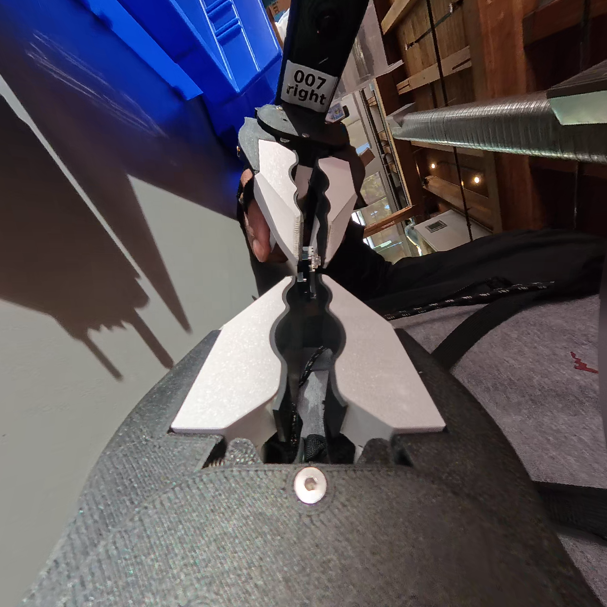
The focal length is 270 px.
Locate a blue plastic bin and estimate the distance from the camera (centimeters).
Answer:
(156, 48), 21.1 centimeters

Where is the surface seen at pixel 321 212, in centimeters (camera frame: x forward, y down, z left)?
(16.9, -5.8, -1.2)

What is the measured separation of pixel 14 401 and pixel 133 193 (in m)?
0.119

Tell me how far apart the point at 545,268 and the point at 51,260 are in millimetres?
340

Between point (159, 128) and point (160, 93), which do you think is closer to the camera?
point (159, 128)

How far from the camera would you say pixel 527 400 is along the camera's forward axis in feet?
0.489

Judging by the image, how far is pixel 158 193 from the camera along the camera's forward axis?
0.175 metres

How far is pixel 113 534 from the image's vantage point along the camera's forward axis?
45 mm

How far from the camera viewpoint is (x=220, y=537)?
4.4 centimetres

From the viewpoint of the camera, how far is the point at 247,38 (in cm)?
25.6

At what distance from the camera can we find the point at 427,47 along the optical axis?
4.556 m

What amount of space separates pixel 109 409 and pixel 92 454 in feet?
0.048

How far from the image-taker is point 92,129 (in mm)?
144

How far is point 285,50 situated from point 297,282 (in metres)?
0.176

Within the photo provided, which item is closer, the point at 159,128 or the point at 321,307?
the point at 321,307

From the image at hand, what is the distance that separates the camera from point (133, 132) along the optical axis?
0.575ft

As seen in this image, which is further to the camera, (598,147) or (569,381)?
(598,147)

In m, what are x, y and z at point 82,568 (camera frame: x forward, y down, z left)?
(0.042, 0.040, 0.034)
